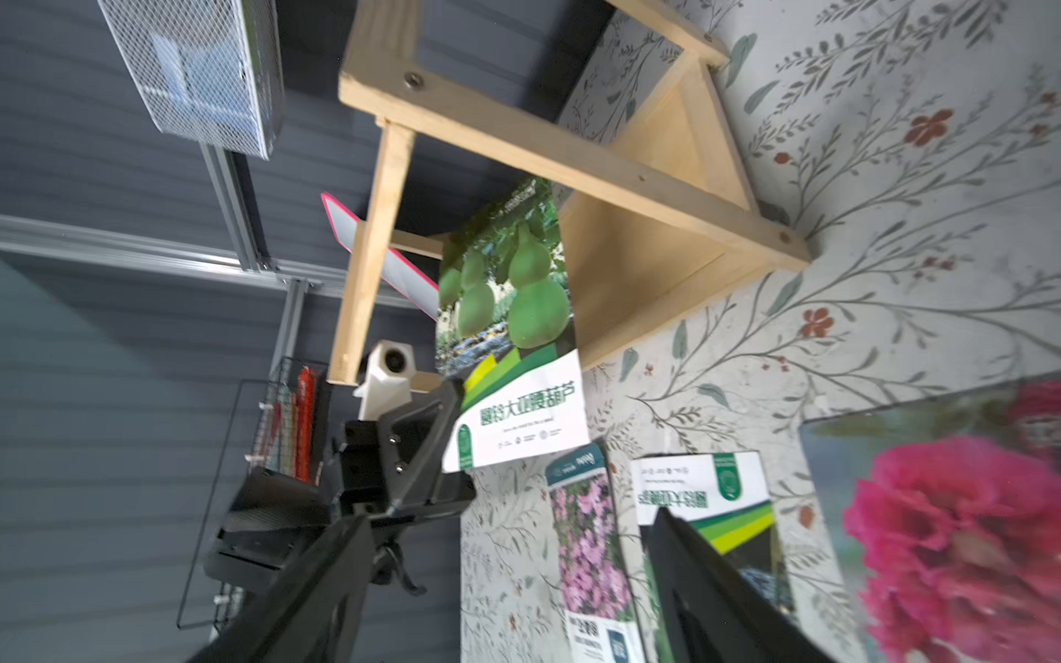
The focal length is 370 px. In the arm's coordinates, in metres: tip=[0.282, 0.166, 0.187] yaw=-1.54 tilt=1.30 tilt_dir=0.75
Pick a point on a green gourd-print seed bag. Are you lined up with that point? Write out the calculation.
Green gourd-print seed bag: pixel (511, 287)
Going straight down, the gripper lands at: (900, 514)
Offset right in the picture: about -0.110 m
Offset up in the picture: about 0.120 m
Picture right, in the arm's axes = (cos(yaw), sin(yaw)) = (cos(-1.54), sin(-1.54)) = (0.031, -1.000)
Picture up, in the arm's axes = (-sin(yaw), cos(yaw)) = (1.000, 0.031)
Move = offset right * picture right + offset up * picture up = -0.110 * (0.031, -1.000) + 0.120 * (1.000, 0.031) = (0.117, 0.114) m
New position = tip + move = (0.282, 0.166) + (0.117, 0.114) = (0.399, 0.280) m
Length of the move = sqrt(0.117^2 + 0.114^2) = 0.163 m
Lined up (within 0.02 m)? 0.163 >= 0.02, so no
